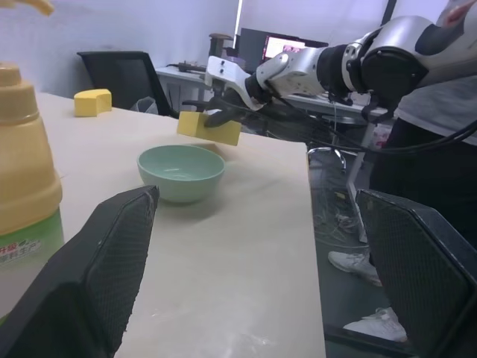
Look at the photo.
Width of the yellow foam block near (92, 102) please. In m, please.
Something like 0.097 metres.
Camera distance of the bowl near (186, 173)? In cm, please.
Maybe 47.4 centimetres.
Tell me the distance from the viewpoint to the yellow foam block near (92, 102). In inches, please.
Close to 28.7 inches.
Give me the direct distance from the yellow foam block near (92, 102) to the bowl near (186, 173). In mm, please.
roughly 421 millimetres
